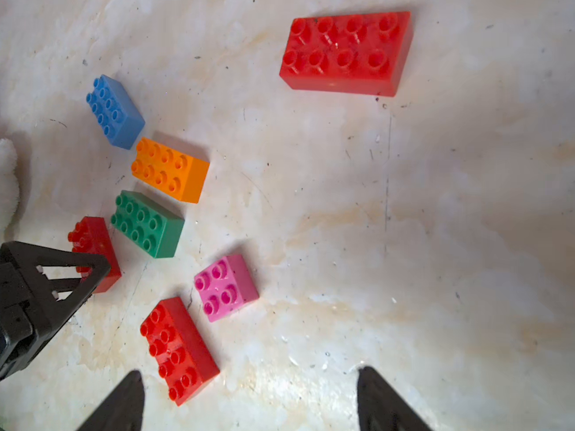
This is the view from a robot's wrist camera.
<question>If you edit the photo so the blue brick at 113,108 and the pink square trade places, would the blue brick at 113,108 then be on the left or right of the pink square?</question>
<answer>right</answer>
<question>If the blue brick at 113,108 were turned to face toward the pink square, which way would it face in the image, left or right?</question>
<answer>right</answer>
<question>If the robot collected items in top-down order as shown in the photo, which of the orange brick at 169,170 or the pink square would be collected earlier?</question>
<answer>the orange brick</answer>
<question>A card covers exactly one half of the image, right or left. Which half must it be if the green lego brick at 145,222 is showing?</question>
<answer>right</answer>
<question>If the camera had to face the green lego brick at 145,222 squarely, which way would it rotate, right or left?</question>
<answer>left</answer>
